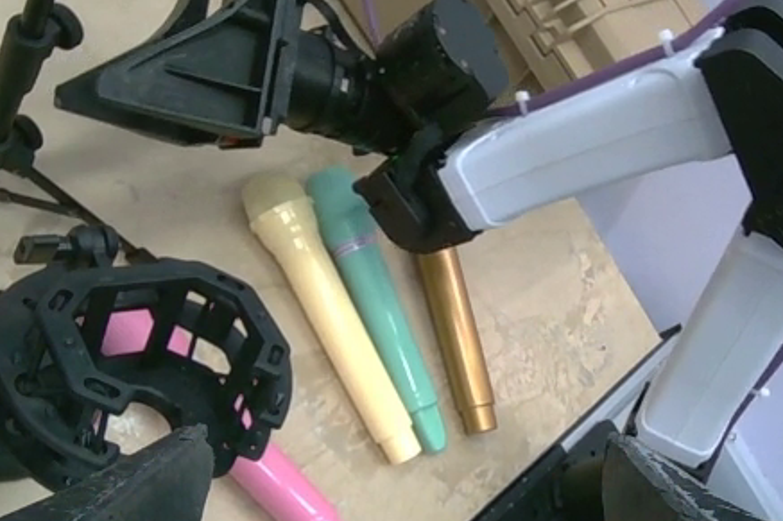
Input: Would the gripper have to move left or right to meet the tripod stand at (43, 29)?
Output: Left
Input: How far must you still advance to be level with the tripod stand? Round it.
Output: About 25 centimetres
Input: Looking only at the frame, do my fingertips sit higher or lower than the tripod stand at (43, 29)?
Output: Lower
